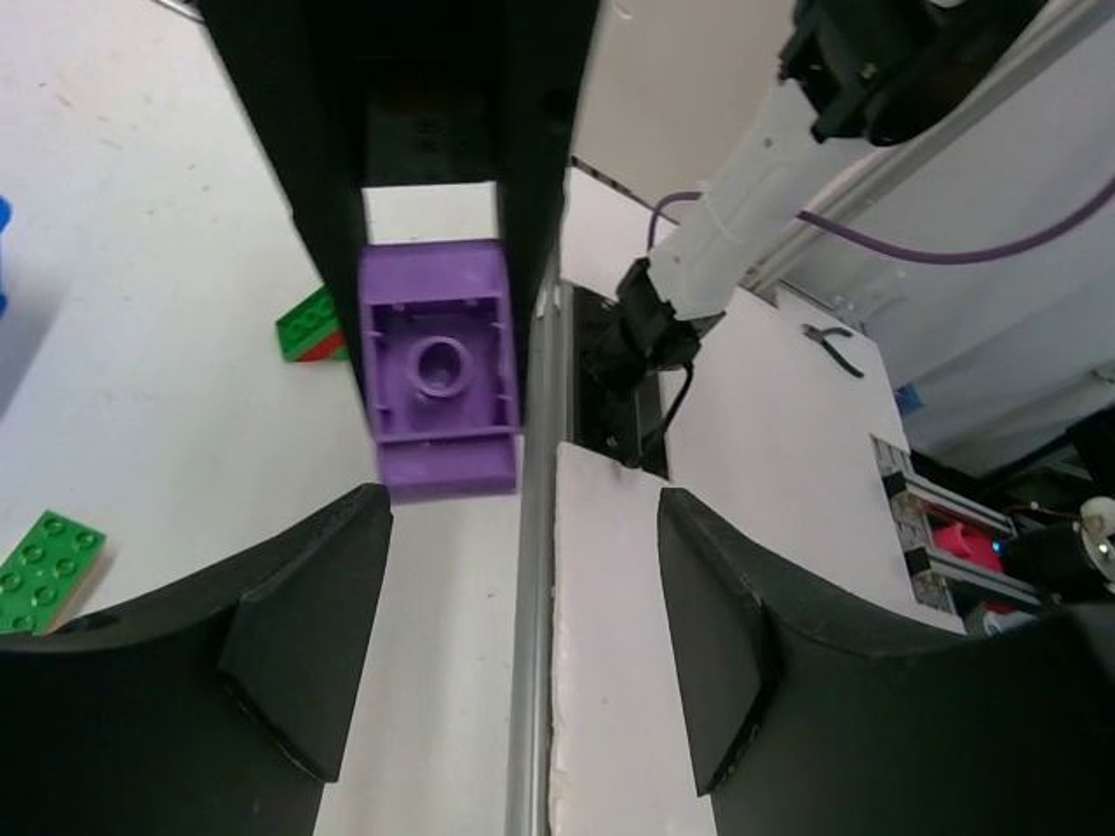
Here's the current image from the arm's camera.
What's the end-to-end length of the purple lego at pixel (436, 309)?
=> 5.8cm
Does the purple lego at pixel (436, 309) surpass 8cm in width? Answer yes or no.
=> no
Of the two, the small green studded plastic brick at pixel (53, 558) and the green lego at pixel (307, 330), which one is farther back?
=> the green lego
